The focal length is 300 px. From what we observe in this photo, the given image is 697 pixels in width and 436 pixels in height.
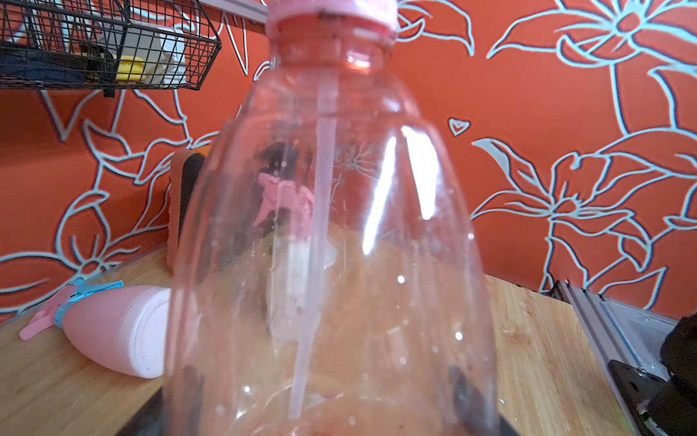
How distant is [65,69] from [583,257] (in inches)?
33.22

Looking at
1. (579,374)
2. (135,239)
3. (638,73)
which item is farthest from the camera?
(638,73)

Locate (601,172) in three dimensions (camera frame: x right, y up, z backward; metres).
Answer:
(0.461, 0.079, -0.582)

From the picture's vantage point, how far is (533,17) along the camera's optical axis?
0.539m

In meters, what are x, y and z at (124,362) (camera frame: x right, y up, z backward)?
(-0.218, -0.132, -0.272)

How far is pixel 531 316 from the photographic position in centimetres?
53.7

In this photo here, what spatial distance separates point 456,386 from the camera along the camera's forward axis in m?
0.086

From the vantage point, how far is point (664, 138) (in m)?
0.537

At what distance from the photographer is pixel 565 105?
0.565m

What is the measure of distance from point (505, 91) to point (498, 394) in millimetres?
490

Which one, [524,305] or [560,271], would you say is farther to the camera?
[560,271]

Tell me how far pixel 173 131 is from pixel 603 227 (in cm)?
82.4

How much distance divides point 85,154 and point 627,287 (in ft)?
3.182

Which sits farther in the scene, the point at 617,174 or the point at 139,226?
the point at 617,174

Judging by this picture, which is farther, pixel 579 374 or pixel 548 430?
pixel 579 374

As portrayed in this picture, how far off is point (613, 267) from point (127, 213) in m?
0.907

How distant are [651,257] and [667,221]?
0.222 feet

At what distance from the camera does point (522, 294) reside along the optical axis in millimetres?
590

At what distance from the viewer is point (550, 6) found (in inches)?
20.77

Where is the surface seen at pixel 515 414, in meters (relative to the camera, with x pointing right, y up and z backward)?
(0.192, -0.214, -0.364)

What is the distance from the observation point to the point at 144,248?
0.507 meters

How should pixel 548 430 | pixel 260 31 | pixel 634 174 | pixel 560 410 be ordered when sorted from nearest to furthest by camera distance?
pixel 548 430 < pixel 560 410 < pixel 634 174 < pixel 260 31

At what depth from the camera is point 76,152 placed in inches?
14.54
